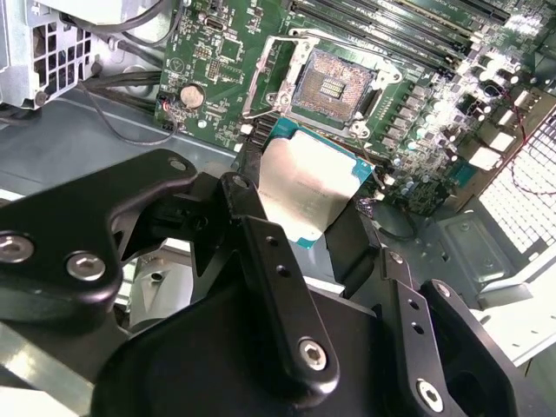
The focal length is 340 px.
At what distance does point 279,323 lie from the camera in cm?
6.4

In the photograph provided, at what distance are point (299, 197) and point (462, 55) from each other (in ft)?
0.729

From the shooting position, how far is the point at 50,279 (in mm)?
56

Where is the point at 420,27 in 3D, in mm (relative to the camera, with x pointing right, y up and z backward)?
(114, 141, -268)

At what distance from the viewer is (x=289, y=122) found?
0.437 ft

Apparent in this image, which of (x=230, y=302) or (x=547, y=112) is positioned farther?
(x=547, y=112)

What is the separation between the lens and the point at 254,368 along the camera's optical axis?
6.3cm

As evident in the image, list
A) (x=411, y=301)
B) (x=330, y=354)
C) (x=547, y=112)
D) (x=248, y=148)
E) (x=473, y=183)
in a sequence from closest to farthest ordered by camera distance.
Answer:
(x=330, y=354) → (x=411, y=301) → (x=248, y=148) → (x=547, y=112) → (x=473, y=183)

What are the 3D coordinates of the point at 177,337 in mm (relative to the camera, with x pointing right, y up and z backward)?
(-18, -24, -62)

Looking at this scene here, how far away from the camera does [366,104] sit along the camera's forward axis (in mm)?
307

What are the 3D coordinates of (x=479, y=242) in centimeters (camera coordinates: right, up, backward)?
(16.9, -3.0, -28.5)

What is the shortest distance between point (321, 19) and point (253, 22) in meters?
0.054

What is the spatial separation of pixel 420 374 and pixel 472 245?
254 millimetres

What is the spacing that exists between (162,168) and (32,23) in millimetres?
191

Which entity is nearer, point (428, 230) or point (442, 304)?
point (442, 304)

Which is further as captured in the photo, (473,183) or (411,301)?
(473,183)

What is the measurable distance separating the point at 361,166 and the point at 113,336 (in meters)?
0.110

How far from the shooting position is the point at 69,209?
71 millimetres

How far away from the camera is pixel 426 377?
7.1 cm

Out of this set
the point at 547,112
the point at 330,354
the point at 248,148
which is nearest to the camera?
the point at 330,354

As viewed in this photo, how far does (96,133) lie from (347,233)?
240mm

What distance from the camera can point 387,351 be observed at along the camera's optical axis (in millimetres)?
80

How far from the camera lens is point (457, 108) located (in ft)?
1.008
